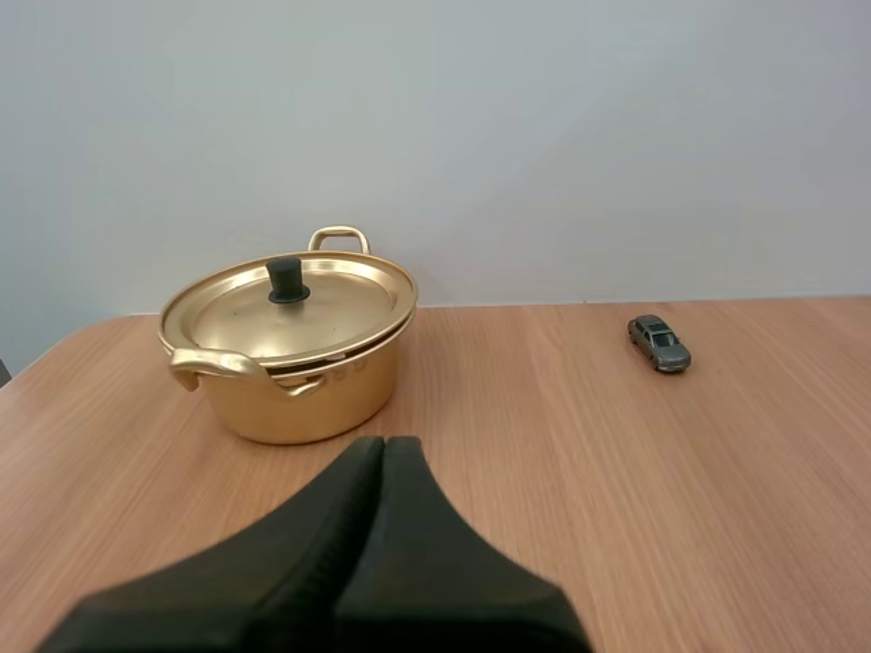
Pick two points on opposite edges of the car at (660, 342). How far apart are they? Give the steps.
Actual span ~ 2.9 cm
Opposite edges: (645, 356), (673, 332)
Span in pixels = sqrt((673 - 645)**2 + (356 - 332)**2) = 37 px
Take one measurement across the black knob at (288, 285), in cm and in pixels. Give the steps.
Actual span ~ 3.1 cm
Opposite edges: (287, 256), (289, 302)
Span in pixels = sqrt((289 - 287)**2 + (302 - 256)**2) = 46 px
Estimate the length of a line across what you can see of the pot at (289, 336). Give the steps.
Actual span ~ 15.2 cm
Opposite edges: (189, 390), (416, 295)
Span in pixels = sqrt((416 - 189)**2 + (390 - 295)**2) = 246 px
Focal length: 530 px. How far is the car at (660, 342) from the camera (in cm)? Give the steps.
Distance from the camera = focal length * actual span / span in pixels = 530 * 2.9 / 37 = 41.5 cm
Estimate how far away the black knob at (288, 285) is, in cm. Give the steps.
Distance from the camera = focal length * actual span / span in pixels = 530 * 3.1 / 46 = 35.7 cm
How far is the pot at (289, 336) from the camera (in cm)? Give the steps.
Distance from the camera = focal length * actual span / span in pixels = 530 * 15.2 / 246 = 32.7 cm
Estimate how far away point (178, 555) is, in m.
0.27
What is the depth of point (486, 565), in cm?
6.5
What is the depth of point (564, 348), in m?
0.43
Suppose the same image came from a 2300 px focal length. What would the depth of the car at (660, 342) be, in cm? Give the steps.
Distance from the camera = focal length * actual span / span in pixels = 2300 * 2.9 / 37 = 180.3 cm
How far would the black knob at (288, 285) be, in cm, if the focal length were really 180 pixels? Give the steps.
Distance from the camera = focal length * actual span / span in pixels = 180 * 3.1 / 46 = 12.1 cm
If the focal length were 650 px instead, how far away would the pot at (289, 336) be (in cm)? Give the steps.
Distance from the camera = focal length * actual span / span in pixels = 650 * 15.2 / 246 = 40.2 cm
